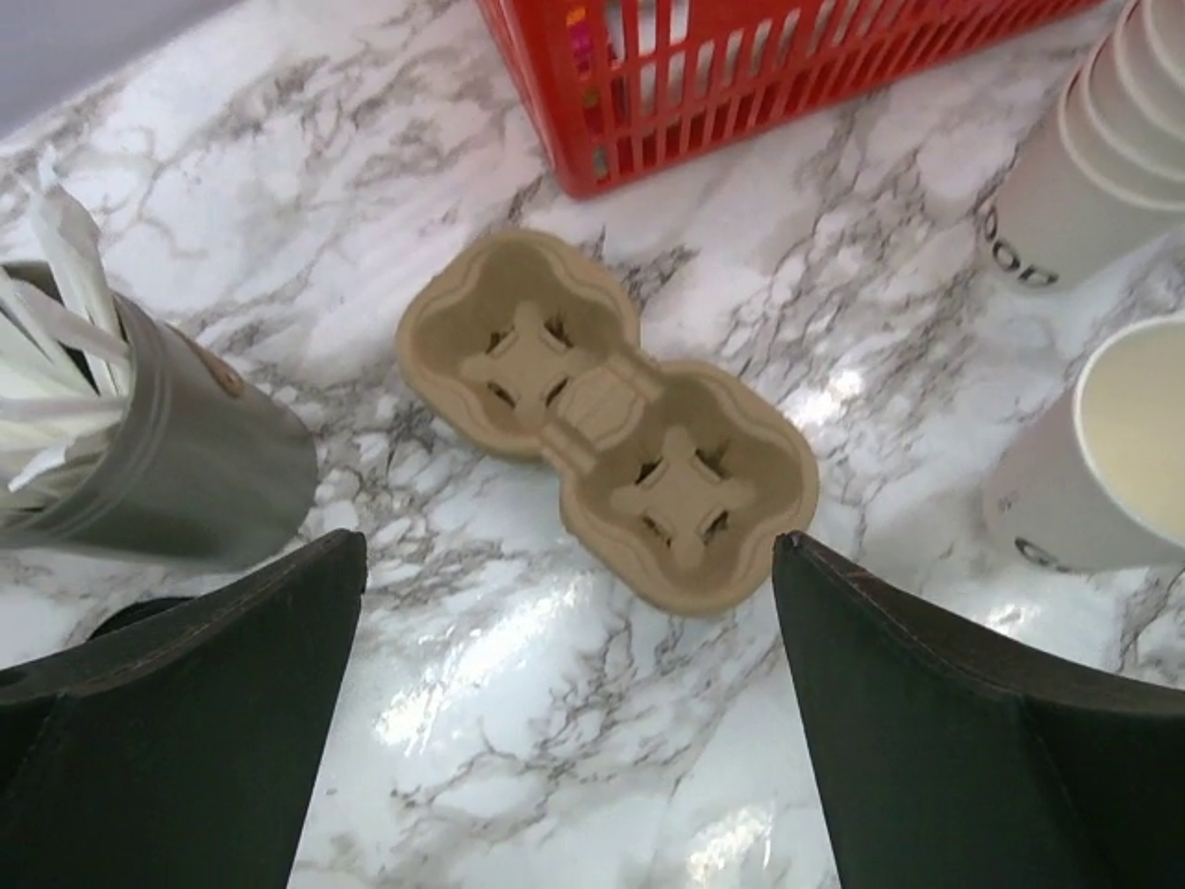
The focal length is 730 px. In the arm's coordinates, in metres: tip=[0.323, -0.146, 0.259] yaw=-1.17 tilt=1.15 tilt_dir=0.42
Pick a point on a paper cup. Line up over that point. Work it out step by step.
Paper cup: at (1124, 110)
Going straight down, the gripper lands at: (607, 614)
Offset right in the picture: about 0.212 m
Offset up in the picture: about 0.186 m
Picture right, in the arm's axes = (cos(yaw), sin(yaw)) = (cos(-1.17), sin(-1.17)) = (0.390, -0.921)
Picture up, in the arm's axes = (-sin(yaw), cos(yaw)) = (0.921, 0.390)
Move = offset right * picture right + offset up * picture up = 0.212 * (0.390, -0.921) + 0.186 * (0.921, 0.390) = (0.254, -0.123) m
Target = tip + move = (0.323, -0.146) + (0.254, -0.123) = (0.577, -0.269) m
Distance to move = sqrt(0.254^2 + (-0.123)^2) = 0.282 m
Already lined up (within 0.02 m)? 0.282 >= 0.02, so no
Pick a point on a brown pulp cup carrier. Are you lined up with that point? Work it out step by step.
Brown pulp cup carrier: at (686, 473)
Going straight down, the gripper lands at: (607, 614)
Offset right in the picture: about 0.041 m
Offset up in the picture: about 0.069 m
Picture right, in the arm's axes = (cos(yaw), sin(yaw)) = (cos(-1.17), sin(-1.17)) = (0.390, -0.921)
Picture up, in the arm's axes = (-sin(yaw), cos(yaw)) = (0.921, 0.390)
Move = offset right * picture right + offset up * picture up = 0.041 * (0.390, -0.921) + 0.069 * (0.921, 0.390) = (0.080, -0.011) m
Target = tip + move = (0.323, -0.146) + (0.080, -0.011) = (0.403, -0.157) m
Distance to move = sqrt(0.080^2 + (-0.011)^2) = 0.081 m
Lined up (within 0.02 m)? 0.081 >= 0.02, so no
